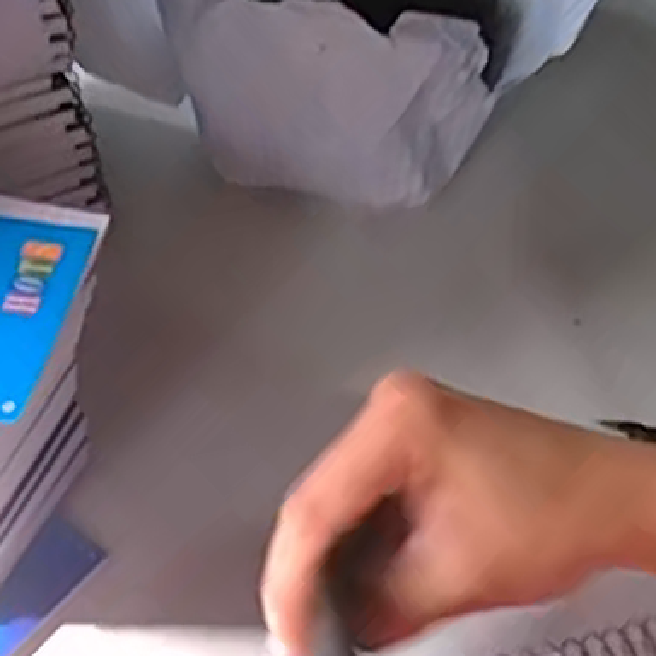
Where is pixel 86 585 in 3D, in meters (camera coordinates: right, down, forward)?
(-0.091, 0.096, 0.396)

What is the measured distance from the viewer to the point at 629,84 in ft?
1.899

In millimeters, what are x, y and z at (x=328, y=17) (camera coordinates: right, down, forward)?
(0, -128, 448)

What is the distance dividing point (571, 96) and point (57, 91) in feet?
0.910

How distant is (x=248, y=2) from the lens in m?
0.449

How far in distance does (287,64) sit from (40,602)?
24.3cm

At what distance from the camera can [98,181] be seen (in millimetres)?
477

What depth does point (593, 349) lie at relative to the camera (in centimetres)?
46.7

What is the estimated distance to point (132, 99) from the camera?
0.504 meters

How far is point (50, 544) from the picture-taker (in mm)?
400

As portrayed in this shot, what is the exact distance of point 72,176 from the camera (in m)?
0.463

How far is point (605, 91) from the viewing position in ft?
1.892

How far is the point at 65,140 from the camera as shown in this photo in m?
0.448

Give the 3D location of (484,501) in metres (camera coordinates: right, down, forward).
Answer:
(0.041, 0.046, 0.291)
